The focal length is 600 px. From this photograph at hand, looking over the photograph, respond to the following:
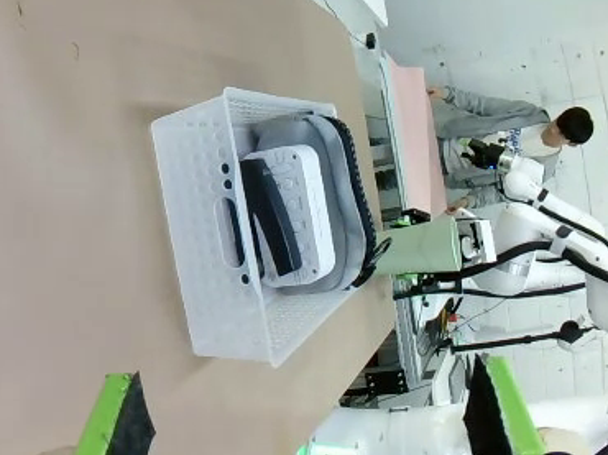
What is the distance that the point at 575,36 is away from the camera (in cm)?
321.9

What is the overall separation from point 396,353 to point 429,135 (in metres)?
0.890

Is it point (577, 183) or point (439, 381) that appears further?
point (577, 183)

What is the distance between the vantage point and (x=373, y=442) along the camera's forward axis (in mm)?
972

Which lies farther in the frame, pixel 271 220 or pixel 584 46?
pixel 584 46

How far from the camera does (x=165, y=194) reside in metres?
0.466

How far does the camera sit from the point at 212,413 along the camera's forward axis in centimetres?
49.9

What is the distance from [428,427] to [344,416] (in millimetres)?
154

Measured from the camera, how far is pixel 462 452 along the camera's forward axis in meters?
0.934

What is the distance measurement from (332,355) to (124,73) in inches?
20.23

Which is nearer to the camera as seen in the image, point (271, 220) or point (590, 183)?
point (271, 220)

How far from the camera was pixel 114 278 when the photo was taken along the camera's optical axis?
1.303 feet

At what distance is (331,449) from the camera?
0.982 metres

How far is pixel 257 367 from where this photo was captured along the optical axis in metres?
0.590

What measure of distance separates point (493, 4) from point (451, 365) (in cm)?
224.8

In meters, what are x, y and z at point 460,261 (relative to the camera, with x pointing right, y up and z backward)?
(0.258, -0.058, -0.957)

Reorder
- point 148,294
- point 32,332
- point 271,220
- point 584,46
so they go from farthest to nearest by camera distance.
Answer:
point 584,46 → point 271,220 → point 148,294 → point 32,332

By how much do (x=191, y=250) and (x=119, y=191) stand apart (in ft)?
0.262

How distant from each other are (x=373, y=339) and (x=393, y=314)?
0.542ft

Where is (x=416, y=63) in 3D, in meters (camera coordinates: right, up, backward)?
(0.714, 1.019, -3.592)

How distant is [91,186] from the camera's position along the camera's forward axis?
385 millimetres

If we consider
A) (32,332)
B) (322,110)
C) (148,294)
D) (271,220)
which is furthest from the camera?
(322,110)

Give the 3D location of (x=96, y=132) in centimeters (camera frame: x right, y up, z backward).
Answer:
(-14.5, 6.6, -39.6)
